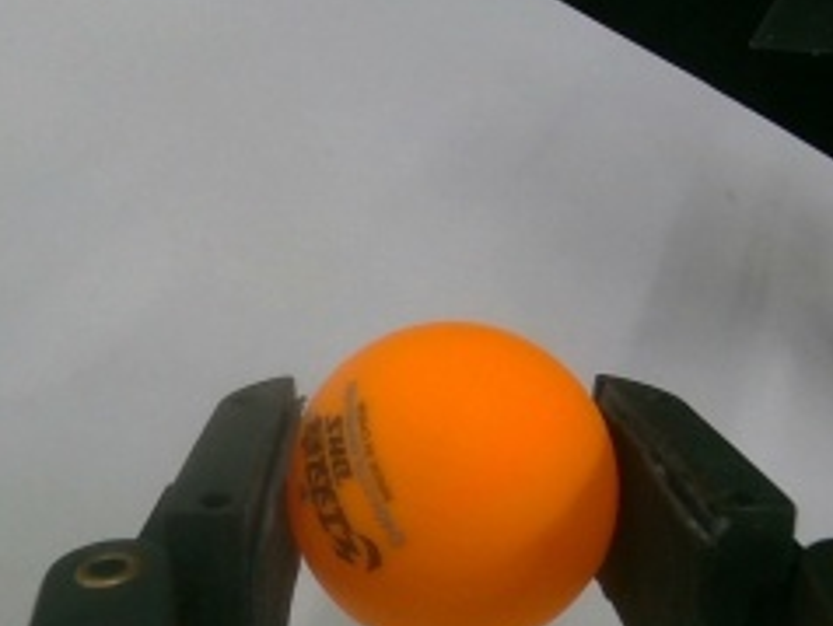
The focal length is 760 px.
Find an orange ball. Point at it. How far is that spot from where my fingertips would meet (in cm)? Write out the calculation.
Where the fingertips would meet: at (436, 442), depth ≈ 11.4 cm
Orange ball: at (456, 466), depth ≈ 7.1 cm
Forward = object depth - fingertip depth = 7.1 - 11.4 = -4.3 cm
Right of the fingertips ≈ -0.2 cm
Down from the fingertips ≈ -0.1 cm
Straight-line distance = √(forward² + right² + down²) = √((-4.3)² + (-0.2)² + (-0.1)²) = 4.3 cm
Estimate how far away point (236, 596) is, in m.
0.072
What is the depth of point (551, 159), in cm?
31.5
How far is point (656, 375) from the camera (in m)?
0.263
